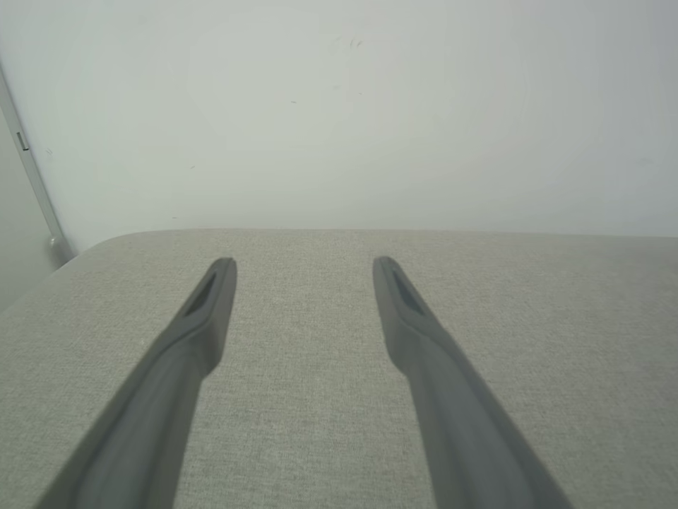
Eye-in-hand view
farther from camera (pixel [421, 387] vs pixel [609, 345]): Pixel [609, 345].
farther from camera (pixel [175, 206] vs pixel [116, 27]): Pixel [175, 206].
farther from camera (pixel [265, 56] vs pixel [397, 195]): Pixel [397, 195].
pixel [534, 148] depth: 66.0 cm.
3D dist pixel [265, 56] to pixel [421, 387]: 66.1 cm.
